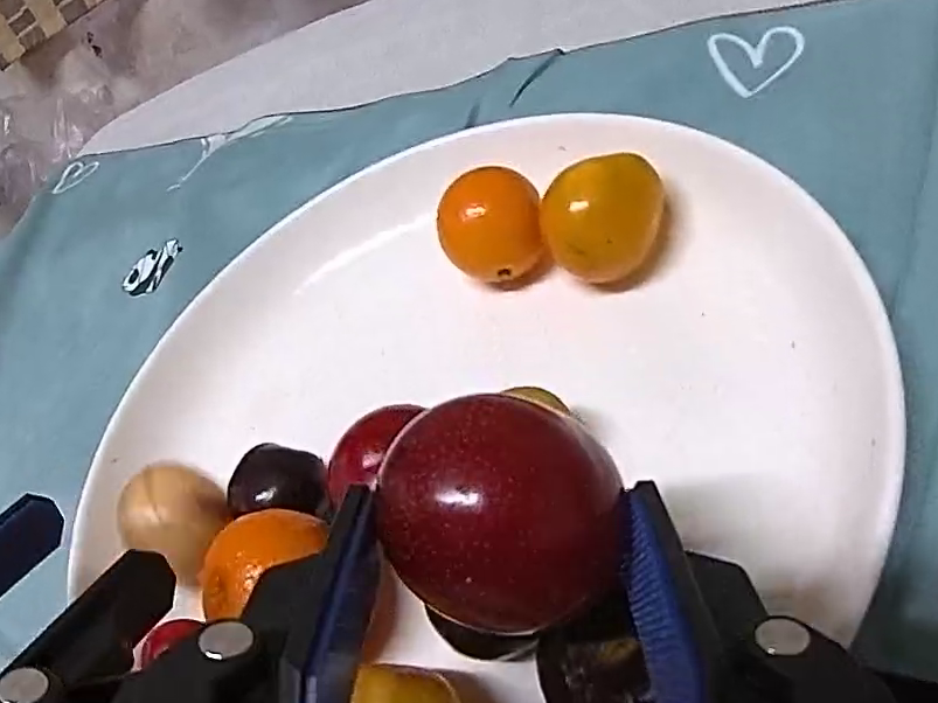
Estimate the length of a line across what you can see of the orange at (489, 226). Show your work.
True size ≈ 3.9 cm
Opposite edges: (482, 167), (496, 284)
Apparent size = √((496 − 482)² + (284 − 167)²) = 118 px
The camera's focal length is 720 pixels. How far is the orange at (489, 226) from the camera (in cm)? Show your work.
Depth = focal length × true size ÷ apparent size = 720 × 3.9 ÷ 118 = 23.8 cm
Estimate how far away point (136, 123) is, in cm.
61.0
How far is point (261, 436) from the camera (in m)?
0.25
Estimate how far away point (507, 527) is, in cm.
10.5
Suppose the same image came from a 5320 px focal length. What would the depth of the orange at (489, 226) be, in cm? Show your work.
Depth = focal length × true size ÷ apparent size = 5320 × 3.9 ÷ 118 = 175.8 cm
